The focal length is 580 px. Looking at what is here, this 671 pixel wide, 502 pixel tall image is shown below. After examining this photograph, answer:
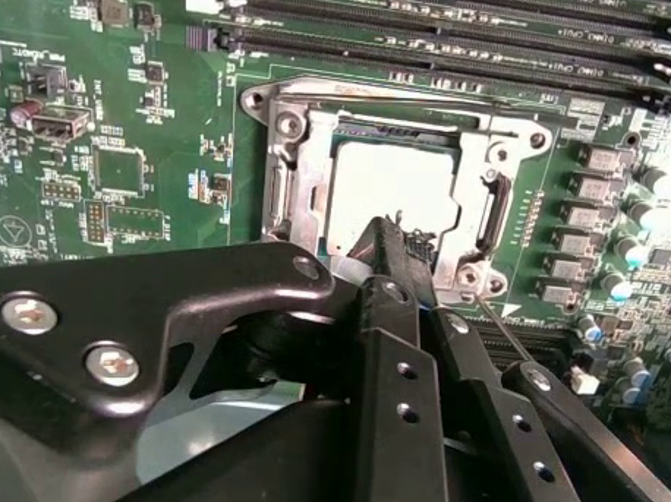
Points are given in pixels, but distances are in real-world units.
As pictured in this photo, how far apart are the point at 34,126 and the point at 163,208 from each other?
4.7 centimetres

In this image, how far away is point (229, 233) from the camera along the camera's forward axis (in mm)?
212

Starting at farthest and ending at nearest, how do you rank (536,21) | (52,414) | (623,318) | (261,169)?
1. (623,318)
2. (261,169)
3. (536,21)
4. (52,414)

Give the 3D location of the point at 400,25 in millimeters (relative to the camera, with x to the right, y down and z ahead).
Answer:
(20, -68, 179)

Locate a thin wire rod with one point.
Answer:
[509, 335]

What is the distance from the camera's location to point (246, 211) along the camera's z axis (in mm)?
208

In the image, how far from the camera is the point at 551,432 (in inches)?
4.10

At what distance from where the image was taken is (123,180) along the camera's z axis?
0.204m

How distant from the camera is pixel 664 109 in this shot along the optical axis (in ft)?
0.572

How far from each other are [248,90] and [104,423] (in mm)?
142

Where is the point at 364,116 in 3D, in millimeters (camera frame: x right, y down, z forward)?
(9, -43, 190)

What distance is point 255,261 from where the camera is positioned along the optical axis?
109 mm

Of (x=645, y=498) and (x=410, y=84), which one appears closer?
(x=645, y=498)

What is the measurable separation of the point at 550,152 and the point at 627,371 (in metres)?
0.101

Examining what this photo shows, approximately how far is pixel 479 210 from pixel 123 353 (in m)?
0.149

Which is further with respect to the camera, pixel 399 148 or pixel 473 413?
pixel 399 148

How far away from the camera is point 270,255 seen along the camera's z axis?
11.4 cm

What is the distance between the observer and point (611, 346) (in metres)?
0.230
